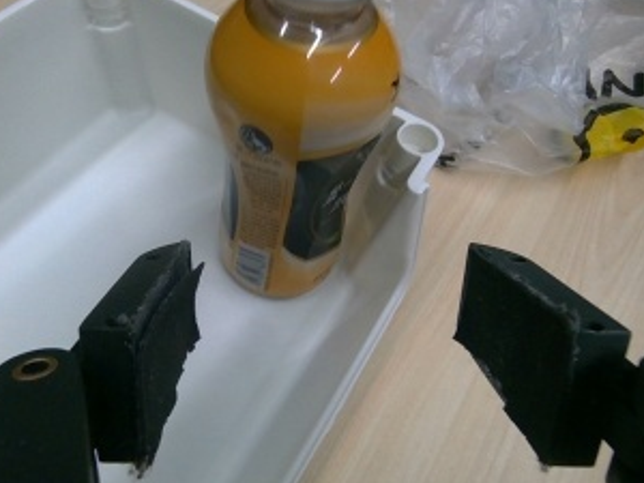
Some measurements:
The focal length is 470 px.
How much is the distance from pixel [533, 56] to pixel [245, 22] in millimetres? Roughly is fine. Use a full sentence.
The distance of pixel [533, 56] from pixel [245, 22] is about 208 mm.
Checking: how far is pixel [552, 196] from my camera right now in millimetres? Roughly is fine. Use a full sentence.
The depth of pixel [552, 196] is 292 mm.
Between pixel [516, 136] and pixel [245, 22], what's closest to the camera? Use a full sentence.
Of pixel [516, 136] and pixel [245, 22], the one in front from the camera's view is pixel [245, 22].
